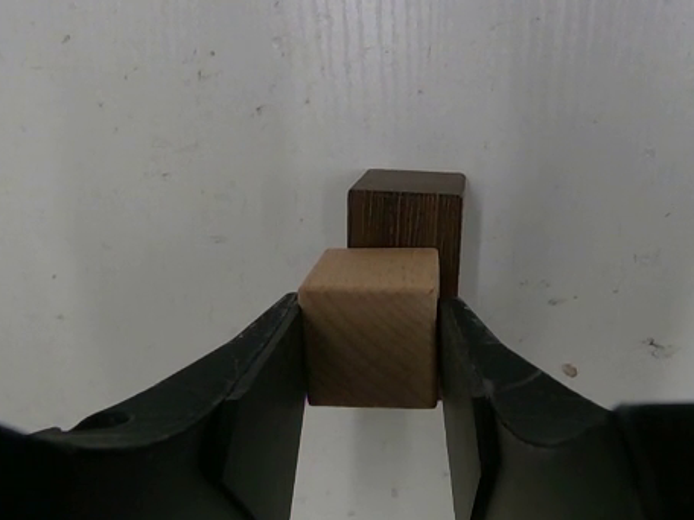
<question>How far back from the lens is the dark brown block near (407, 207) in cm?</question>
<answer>14.9 cm</answer>
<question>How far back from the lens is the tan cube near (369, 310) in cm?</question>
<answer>12.9 cm</answer>
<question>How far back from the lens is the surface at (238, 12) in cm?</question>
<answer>17.0 cm</answer>
